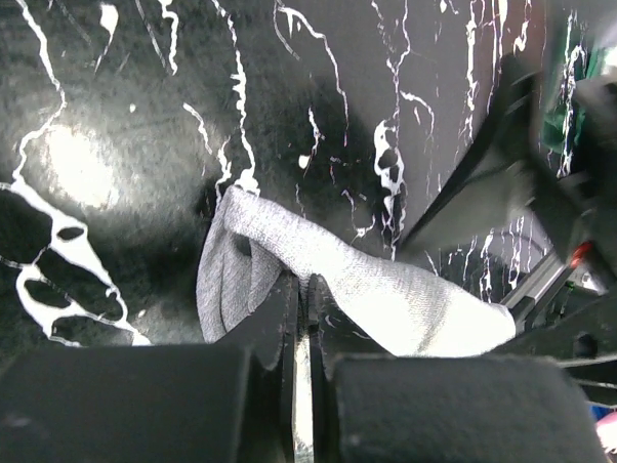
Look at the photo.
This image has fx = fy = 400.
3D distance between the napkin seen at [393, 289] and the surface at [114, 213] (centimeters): 12.8
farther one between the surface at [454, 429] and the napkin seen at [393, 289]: napkin seen at [393, 289]
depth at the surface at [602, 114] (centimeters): 15.4
